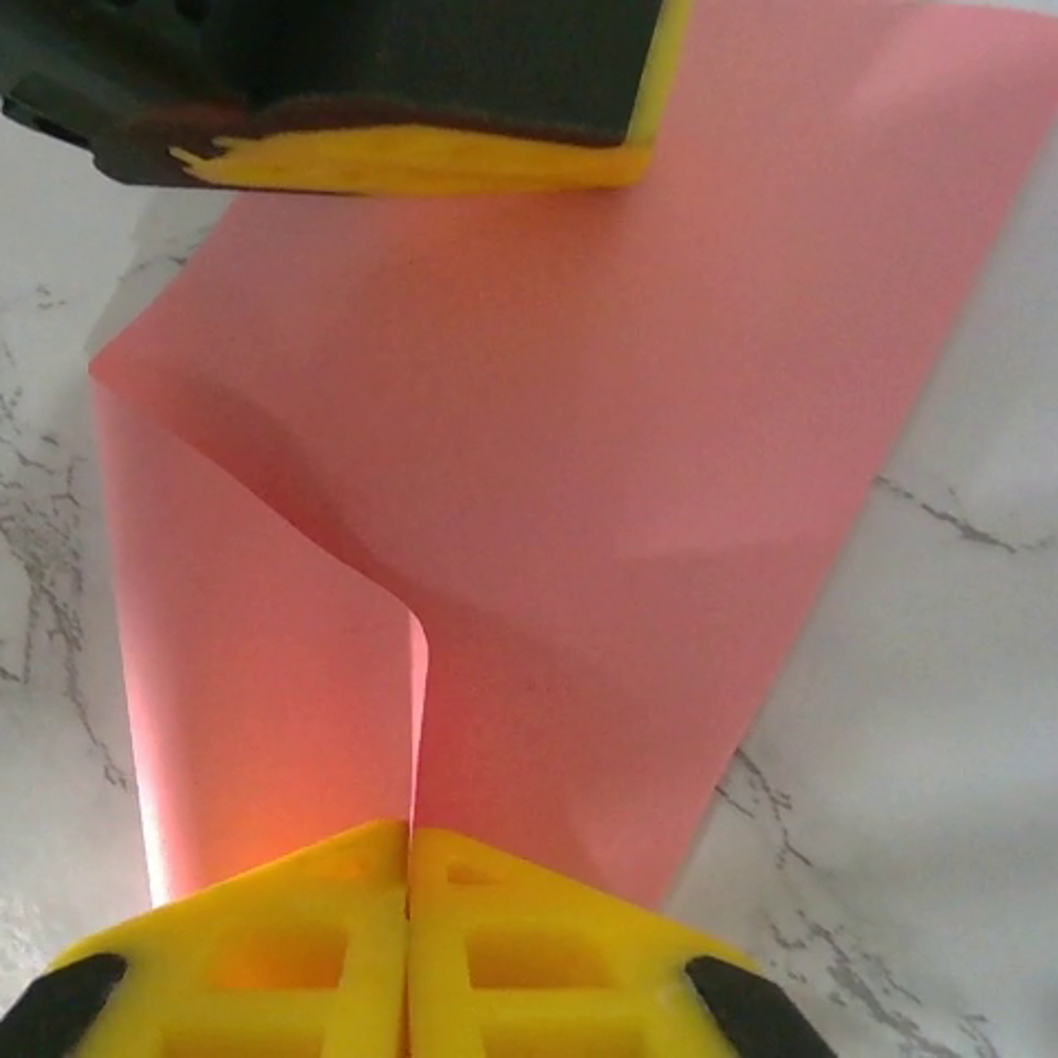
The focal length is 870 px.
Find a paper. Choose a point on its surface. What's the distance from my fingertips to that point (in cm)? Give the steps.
Where the fingertips would meet: at (410, 871), depth: about 9.3 cm
Paper: at (594, 424), depth: about 11.0 cm
Ahead = object depth - fingertip depth = 11.0 - 9.3 = 1.7 cm
Right of the fingertips: about 2.3 cm
Down from the fingertips: about -5.0 cm
Straight-line distance = sqrt(ahead^2 + right^2 + down^2) = sqrt(1.7^2 + 2.3^2 + (-5.0)^2) = 5.8 cm
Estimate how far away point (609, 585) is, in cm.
10.4
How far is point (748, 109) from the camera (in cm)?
11.7
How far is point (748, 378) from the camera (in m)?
0.108
